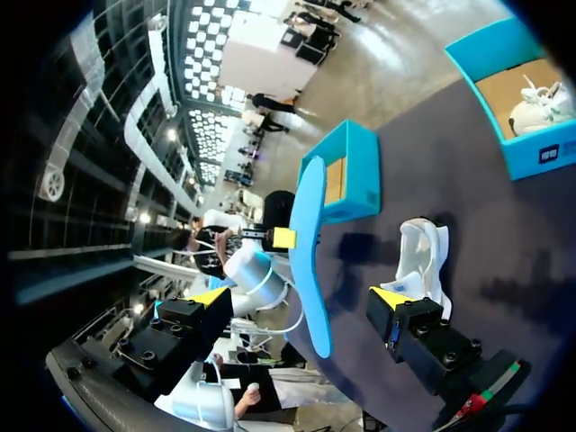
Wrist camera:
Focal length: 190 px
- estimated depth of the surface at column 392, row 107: 1.5 metres
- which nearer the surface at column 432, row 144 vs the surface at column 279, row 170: the surface at column 432, row 144
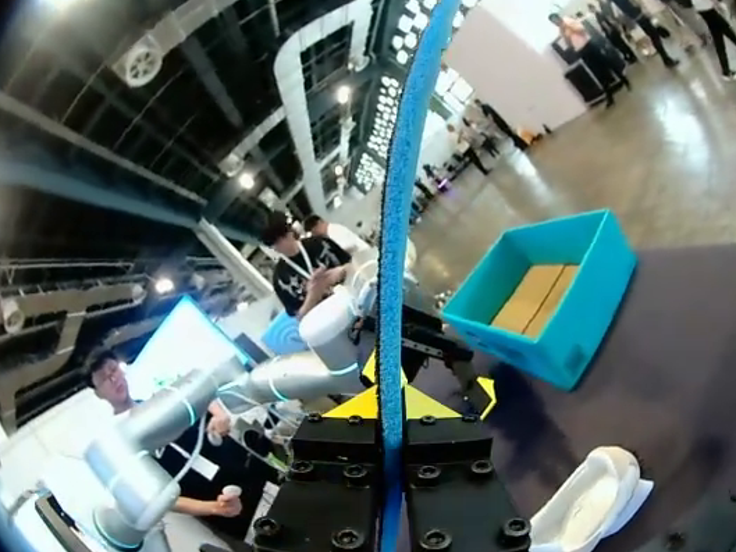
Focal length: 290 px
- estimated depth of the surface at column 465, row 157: 6.3 metres
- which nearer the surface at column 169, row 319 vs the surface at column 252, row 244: the surface at column 169, row 319
